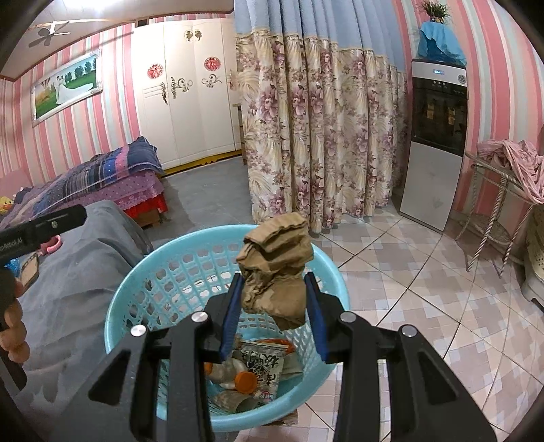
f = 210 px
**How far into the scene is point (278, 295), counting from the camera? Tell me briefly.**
The camera is 0.106 m from point (278, 295).

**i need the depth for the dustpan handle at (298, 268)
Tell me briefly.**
The camera can't see the dustpan handle from here.

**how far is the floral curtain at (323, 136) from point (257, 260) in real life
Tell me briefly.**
~0.832 m

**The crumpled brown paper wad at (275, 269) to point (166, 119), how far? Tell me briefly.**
2.729 m or so.

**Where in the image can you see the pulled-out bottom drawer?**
This photo doesn't show any pulled-out bottom drawer.

